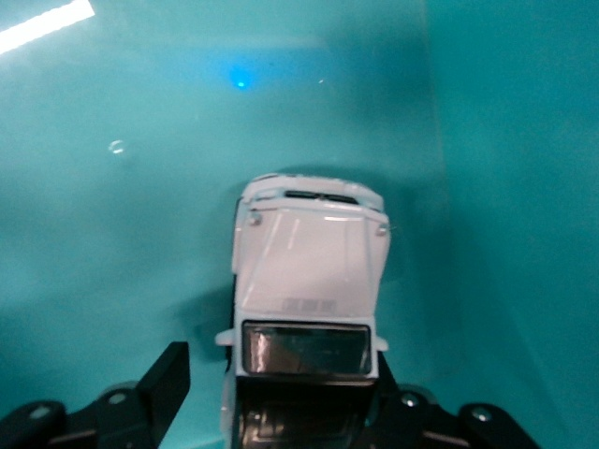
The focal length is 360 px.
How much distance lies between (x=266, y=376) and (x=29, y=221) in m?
0.10

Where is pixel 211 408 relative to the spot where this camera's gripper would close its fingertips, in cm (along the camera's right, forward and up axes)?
(-3.3, 1.0, -2.9)

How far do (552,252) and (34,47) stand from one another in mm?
162

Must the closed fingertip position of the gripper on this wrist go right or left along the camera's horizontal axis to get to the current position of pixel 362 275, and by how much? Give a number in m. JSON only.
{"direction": "right", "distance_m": 0.030}

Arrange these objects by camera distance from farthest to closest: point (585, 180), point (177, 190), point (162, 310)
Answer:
1. point (162, 310)
2. point (177, 190)
3. point (585, 180)

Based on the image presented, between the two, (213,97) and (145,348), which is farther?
(145,348)

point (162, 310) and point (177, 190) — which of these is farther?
point (162, 310)

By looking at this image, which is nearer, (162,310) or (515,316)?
(515,316)

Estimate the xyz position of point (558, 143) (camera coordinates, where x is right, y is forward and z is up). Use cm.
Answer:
(5.9, 8.3, 1.9)

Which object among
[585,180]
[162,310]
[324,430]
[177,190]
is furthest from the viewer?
[162,310]

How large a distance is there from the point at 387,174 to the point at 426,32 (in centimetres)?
5.0

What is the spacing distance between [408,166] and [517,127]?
0.05 m

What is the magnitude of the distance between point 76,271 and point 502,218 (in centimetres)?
15.6

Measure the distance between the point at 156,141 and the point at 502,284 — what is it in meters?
0.13

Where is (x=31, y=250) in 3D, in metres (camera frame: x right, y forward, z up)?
(-0.103, 0.136, -0.009)

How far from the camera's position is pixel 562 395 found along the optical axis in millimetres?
111

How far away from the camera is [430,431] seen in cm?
9.6

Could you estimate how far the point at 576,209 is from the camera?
8.4 cm

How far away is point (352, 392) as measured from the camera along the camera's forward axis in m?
0.11

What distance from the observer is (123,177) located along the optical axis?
12.9 centimetres

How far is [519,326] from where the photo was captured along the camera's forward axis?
123 millimetres

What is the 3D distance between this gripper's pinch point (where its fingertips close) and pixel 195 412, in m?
0.05

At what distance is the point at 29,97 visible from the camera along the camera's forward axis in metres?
0.12

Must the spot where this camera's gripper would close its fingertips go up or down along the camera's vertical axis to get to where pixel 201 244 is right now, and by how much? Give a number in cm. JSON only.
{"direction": "up", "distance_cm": 5.2}

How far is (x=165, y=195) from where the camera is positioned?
13.3cm

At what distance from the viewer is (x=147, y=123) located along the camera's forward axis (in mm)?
123

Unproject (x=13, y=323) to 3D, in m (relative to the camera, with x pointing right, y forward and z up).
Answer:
(-0.119, 0.148, -0.040)
